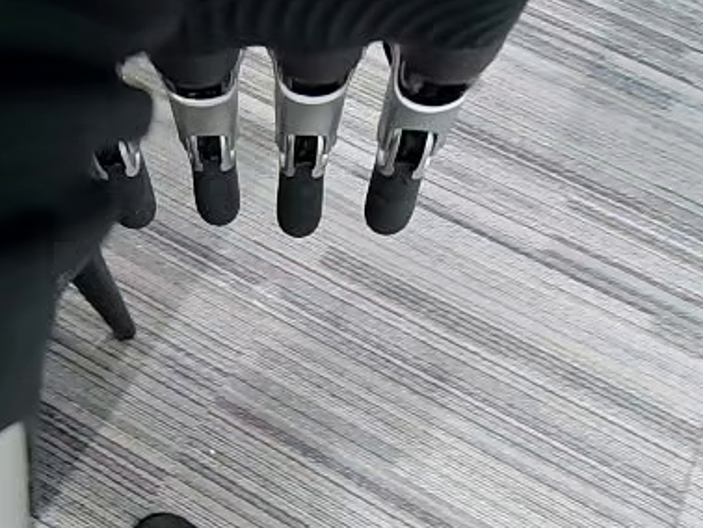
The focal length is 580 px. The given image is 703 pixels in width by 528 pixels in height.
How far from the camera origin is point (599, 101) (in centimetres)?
83.9

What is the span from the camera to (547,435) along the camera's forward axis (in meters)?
0.612

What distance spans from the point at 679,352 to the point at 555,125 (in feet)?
1.014

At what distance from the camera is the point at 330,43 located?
0.079 m

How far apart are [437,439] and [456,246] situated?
0.227m

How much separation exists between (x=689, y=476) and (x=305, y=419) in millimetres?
382

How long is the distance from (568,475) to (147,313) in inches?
18.07

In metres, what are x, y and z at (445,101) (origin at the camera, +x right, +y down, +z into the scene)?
(0.017, -0.031, 0.124)

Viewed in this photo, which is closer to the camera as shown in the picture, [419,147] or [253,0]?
[253,0]

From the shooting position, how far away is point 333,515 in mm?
538

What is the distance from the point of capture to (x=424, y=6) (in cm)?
7.7

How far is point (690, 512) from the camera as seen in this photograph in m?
0.599

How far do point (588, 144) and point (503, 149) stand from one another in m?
0.107

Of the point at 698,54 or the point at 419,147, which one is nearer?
the point at 419,147

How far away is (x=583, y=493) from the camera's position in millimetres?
589

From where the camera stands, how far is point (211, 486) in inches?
20.84

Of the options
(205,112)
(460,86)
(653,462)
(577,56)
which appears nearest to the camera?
(460,86)

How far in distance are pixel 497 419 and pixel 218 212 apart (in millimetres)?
497

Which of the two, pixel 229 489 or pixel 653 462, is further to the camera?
pixel 653 462

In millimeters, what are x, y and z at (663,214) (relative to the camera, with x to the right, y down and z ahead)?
(356, -50, 767)

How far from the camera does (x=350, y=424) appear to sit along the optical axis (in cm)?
58.3

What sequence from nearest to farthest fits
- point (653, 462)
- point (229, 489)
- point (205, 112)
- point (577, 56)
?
1. point (205, 112)
2. point (229, 489)
3. point (653, 462)
4. point (577, 56)

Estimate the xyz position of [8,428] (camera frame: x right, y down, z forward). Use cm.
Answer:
(-4.2, 2.0, 6.4)
